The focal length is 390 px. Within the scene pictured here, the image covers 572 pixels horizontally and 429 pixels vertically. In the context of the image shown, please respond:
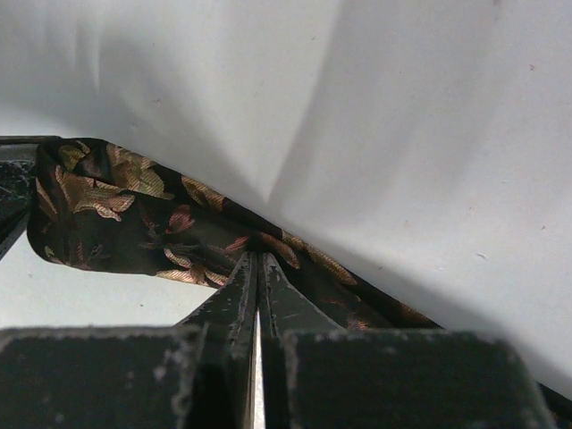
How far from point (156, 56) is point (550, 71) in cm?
12.0

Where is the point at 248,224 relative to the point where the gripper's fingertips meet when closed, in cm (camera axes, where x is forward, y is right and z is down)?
(-0.4, -0.3, -1.4)

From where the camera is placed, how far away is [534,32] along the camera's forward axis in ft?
0.338

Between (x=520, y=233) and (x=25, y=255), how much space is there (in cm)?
22.6

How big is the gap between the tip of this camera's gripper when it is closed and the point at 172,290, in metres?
0.052

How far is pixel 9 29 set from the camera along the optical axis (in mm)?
145

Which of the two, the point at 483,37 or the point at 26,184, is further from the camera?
the point at 26,184

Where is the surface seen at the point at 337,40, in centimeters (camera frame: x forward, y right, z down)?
(11.6, 1.5, -5.2)

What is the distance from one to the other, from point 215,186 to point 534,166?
10.3 cm

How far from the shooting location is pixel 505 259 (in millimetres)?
128

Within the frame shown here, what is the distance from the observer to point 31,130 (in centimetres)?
16.2

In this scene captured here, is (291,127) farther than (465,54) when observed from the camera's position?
Yes

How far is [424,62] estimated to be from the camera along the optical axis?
11.2cm

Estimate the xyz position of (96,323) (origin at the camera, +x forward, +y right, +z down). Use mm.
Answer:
(201, -102, 59)

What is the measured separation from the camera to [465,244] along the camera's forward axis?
0.424ft

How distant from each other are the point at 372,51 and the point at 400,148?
0.100ft

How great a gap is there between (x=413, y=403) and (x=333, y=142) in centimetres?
10.5

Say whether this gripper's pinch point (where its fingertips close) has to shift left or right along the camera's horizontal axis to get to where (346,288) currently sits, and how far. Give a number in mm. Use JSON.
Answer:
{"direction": "right", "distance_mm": 33}

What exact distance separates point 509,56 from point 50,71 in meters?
0.161

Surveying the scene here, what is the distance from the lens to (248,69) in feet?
0.414

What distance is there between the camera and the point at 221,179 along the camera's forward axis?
0.476 feet

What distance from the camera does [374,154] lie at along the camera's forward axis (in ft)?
0.413

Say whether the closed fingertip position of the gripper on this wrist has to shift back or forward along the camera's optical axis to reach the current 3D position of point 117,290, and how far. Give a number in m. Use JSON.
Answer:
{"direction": "forward", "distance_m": 0.037}

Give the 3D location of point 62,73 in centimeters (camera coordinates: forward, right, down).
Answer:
(14.6, -8.9, -5.6)
